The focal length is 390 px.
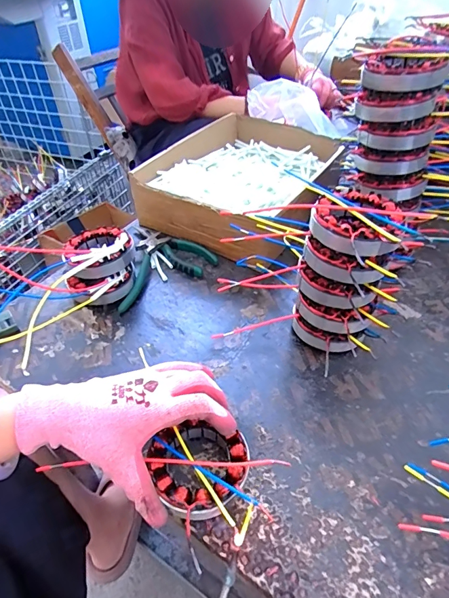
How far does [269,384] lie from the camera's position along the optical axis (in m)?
0.424

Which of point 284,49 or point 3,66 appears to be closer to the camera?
point 284,49

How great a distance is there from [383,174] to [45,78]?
3.826 ft

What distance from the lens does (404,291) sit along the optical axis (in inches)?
20.95

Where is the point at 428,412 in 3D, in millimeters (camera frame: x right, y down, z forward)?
(207, 115, 396)

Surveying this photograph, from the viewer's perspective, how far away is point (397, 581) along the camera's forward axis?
0.294 meters

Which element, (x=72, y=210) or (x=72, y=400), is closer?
(x=72, y=400)

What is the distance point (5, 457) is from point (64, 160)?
1.346 m

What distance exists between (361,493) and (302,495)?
2.05 inches

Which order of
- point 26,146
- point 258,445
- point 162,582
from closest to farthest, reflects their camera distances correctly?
1. point 258,445
2. point 162,582
3. point 26,146

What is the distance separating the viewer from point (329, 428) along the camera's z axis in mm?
385

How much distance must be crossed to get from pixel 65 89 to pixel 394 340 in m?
1.259

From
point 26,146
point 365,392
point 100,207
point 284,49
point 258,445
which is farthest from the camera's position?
point 26,146

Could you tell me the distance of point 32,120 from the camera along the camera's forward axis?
4.447 ft

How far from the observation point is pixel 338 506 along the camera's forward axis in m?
0.333

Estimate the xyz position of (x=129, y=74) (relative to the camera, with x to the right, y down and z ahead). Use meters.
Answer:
(-0.243, -0.572, 0.996)

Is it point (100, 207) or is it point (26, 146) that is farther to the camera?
point (26, 146)

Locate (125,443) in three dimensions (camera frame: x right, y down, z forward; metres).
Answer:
(-0.078, 0.113, 0.307)

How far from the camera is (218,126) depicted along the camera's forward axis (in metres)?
0.712

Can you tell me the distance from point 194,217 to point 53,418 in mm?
340

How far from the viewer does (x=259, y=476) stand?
353 millimetres

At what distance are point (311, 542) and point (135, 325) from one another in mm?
296

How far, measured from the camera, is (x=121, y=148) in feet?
3.640
